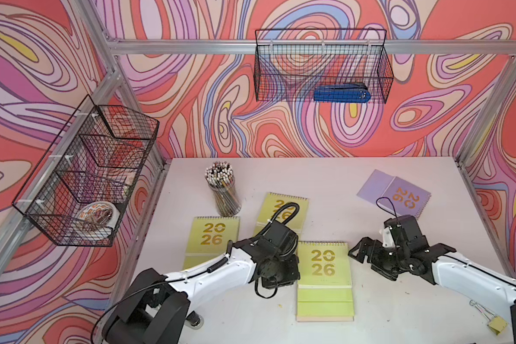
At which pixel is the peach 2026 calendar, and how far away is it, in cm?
(300, 319), 84.9 cm
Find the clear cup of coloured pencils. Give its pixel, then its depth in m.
(220, 176), 0.927 m
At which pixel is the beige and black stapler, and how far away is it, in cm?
(192, 320), 81.4 cm
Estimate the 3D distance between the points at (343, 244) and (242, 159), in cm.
55.5
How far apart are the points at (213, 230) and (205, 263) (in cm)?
47.6
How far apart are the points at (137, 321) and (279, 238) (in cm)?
32.0
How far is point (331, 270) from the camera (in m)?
0.90
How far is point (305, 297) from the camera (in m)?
0.87
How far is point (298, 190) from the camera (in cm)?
113.2
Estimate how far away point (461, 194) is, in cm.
112.6
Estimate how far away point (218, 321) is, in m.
0.85
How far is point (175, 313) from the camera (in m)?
0.44
